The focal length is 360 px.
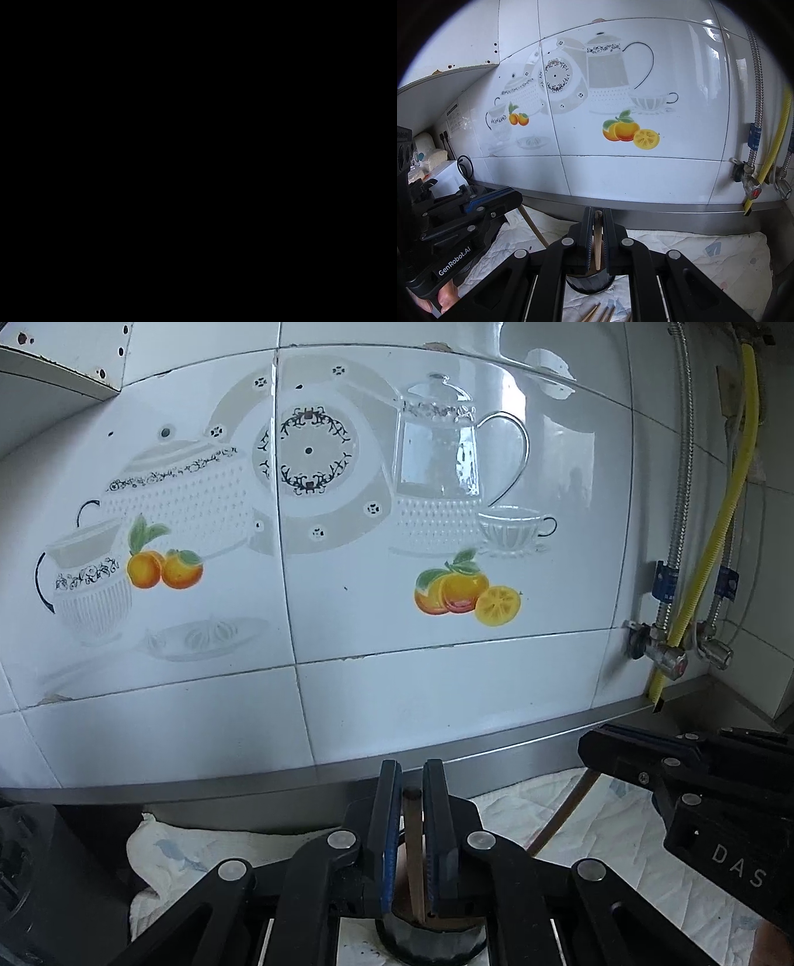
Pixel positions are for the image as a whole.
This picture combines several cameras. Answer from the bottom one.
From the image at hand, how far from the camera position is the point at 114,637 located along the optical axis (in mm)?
225

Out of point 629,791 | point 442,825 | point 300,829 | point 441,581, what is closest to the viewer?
point 442,825

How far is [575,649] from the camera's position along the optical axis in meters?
0.347

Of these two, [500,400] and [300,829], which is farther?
[300,829]

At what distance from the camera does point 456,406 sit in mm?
225

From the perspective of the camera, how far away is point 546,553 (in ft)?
0.962

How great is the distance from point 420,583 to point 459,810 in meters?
0.209

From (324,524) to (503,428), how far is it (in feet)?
0.522

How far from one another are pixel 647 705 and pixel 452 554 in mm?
349

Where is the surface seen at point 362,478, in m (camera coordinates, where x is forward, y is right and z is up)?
(0.235, -0.025, 0.117)

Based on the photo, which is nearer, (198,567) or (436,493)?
(198,567)

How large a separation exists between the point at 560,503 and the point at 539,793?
1.019 ft

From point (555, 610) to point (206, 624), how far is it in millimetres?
306

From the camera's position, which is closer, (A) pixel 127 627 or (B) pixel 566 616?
(A) pixel 127 627

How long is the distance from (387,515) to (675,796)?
24.0 centimetres

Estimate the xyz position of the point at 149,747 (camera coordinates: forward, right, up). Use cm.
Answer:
(27.0, -23.4, -9.1)

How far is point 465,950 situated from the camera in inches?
8.40

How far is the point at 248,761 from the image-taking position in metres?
0.303

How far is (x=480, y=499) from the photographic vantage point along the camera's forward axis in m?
0.261

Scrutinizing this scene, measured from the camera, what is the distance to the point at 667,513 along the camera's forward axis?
0.306 m

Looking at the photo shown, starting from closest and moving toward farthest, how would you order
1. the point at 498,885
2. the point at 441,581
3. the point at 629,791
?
the point at 498,885, the point at 441,581, the point at 629,791

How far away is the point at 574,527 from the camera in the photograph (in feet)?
0.950

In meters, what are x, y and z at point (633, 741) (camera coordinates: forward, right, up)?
(0.121, 0.097, -0.039)
